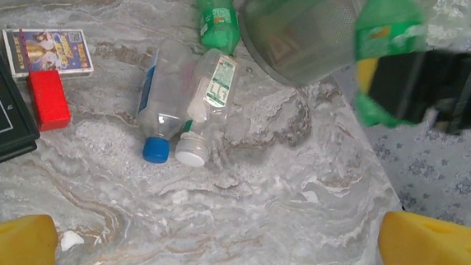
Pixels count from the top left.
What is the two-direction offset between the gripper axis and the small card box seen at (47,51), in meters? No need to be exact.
0.19 meters left and 0.03 meters down
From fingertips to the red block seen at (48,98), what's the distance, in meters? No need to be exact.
0.31 meters
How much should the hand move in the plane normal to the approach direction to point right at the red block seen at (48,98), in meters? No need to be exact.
0.18 meters left and 0.06 meters down
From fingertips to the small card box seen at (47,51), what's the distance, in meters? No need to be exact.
0.35 meters
